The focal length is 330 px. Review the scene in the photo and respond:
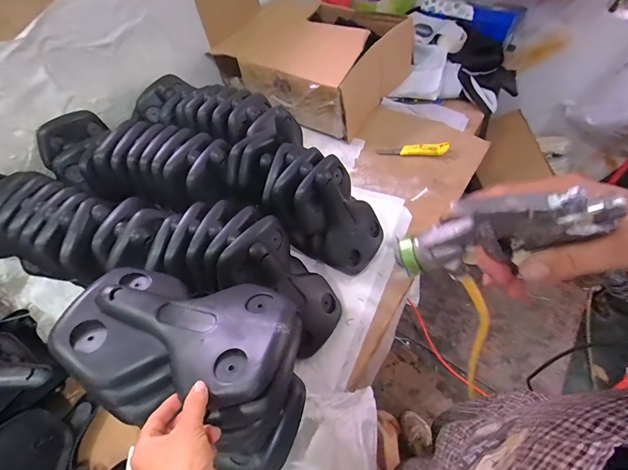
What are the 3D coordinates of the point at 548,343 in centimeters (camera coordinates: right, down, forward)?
(90.0, 41.8, 128.0)

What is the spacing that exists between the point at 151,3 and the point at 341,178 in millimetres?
729

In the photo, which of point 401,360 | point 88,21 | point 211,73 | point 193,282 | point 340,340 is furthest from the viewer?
point 401,360

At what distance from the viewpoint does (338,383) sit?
2.130ft

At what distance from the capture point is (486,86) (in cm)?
114.9

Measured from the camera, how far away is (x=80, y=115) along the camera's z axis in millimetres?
843

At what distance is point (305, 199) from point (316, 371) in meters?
0.336

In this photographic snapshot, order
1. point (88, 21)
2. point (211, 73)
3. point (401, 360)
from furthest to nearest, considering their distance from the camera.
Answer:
1. point (401, 360)
2. point (211, 73)
3. point (88, 21)

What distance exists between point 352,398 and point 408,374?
30.89 inches

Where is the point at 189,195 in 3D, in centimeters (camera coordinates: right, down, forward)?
(-25.7, -8.1, 69.1)

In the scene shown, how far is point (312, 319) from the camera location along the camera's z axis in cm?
63.7

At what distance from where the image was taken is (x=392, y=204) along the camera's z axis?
2.815 ft

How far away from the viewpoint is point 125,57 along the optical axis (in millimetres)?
894

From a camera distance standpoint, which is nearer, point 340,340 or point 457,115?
point 340,340

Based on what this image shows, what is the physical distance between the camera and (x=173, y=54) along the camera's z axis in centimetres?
99.2

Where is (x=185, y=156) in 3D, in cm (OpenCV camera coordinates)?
(-26.8, -16.4, 69.5)

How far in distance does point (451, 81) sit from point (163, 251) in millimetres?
1073

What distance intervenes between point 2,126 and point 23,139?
0.144 feet

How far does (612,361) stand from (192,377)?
162.7cm

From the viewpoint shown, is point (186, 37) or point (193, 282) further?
point (186, 37)

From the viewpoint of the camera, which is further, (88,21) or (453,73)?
(453,73)

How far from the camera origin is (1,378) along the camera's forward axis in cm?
59.1

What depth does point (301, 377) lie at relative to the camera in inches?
25.03
